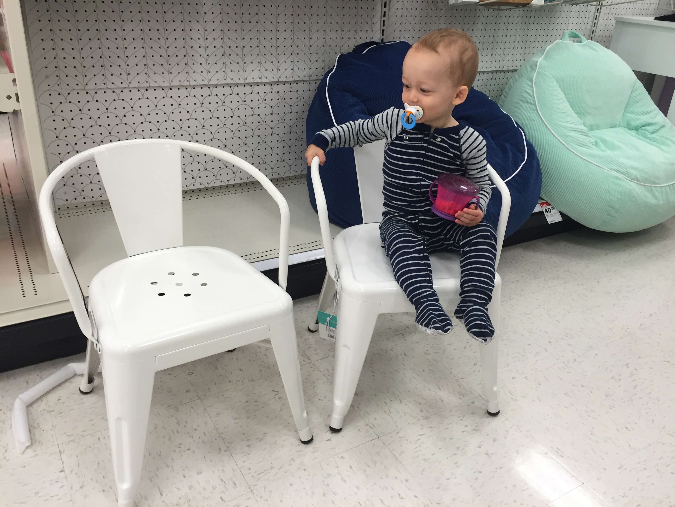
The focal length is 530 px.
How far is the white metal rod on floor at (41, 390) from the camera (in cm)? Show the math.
Endpoints: (83, 362), (17, 450)
Actual size ~ 28.6 cm
Size in the image = sqrt((83 - 17)**2 + (450 - 362)**2) = 110 px
Depth = focal length * actual size / size in the image = 530 * 28.6 / 110 = 137.8 cm
